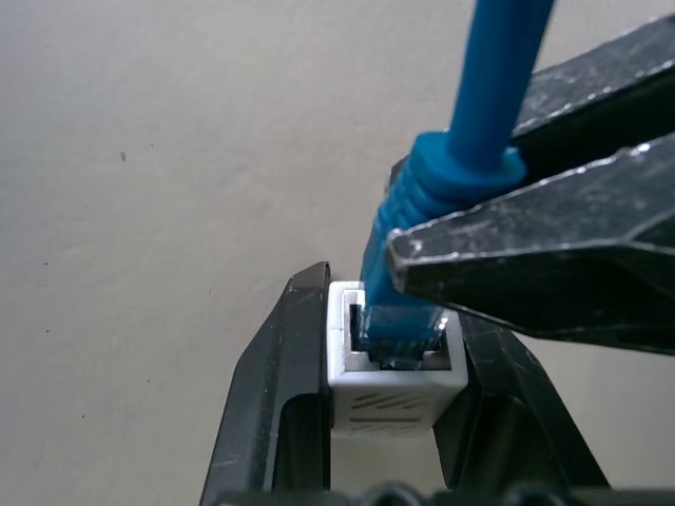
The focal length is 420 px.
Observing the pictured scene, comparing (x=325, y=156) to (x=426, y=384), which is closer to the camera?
(x=426, y=384)

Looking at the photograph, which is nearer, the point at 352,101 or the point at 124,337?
the point at 124,337

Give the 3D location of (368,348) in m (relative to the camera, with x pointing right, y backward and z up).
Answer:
(0.005, -0.065, -0.015)

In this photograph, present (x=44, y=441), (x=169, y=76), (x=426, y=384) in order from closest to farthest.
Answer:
1. (x=426, y=384)
2. (x=44, y=441)
3. (x=169, y=76)

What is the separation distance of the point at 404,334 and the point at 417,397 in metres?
0.013

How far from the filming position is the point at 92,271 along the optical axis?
9.4cm

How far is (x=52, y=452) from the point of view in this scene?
8.5 centimetres

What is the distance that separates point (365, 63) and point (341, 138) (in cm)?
2.8

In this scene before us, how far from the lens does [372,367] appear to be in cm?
6.6

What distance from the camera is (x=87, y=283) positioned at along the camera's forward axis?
9.3 centimetres

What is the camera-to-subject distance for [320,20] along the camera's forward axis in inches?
4.98

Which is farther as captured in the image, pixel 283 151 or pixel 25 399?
pixel 283 151

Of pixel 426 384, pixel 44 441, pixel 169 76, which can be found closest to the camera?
pixel 426 384

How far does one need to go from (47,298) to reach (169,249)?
0.027 m

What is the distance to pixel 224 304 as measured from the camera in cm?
9.9

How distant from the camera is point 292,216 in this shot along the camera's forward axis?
108 millimetres

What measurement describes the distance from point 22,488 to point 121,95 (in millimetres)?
90

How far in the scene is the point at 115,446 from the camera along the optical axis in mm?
88

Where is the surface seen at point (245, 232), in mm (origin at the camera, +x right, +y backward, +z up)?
(-23, -104, 6)

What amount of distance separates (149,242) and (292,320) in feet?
0.153

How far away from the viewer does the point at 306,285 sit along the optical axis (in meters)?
0.081

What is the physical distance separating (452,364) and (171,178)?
78 millimetres

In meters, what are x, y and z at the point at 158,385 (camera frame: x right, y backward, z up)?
(-0.040, -0.093, -0.029)
